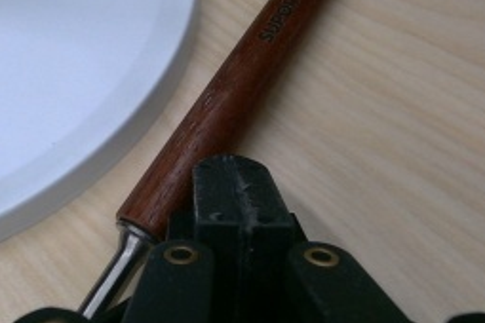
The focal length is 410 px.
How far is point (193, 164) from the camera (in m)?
0.097
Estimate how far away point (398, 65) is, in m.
0.136
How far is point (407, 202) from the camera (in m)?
0.115
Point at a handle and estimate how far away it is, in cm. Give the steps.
Position in the image: (240, 80)
Edge pixels: (216, 72), (259, 103)
Apparent size = √((259 - 216)² + (103 - 72)²) = 53 px
Actual size ≈ 1.7 cm
Depth = focal length · actual size / apparent size = 410 · 1.7 / 53 = 13.2 cm
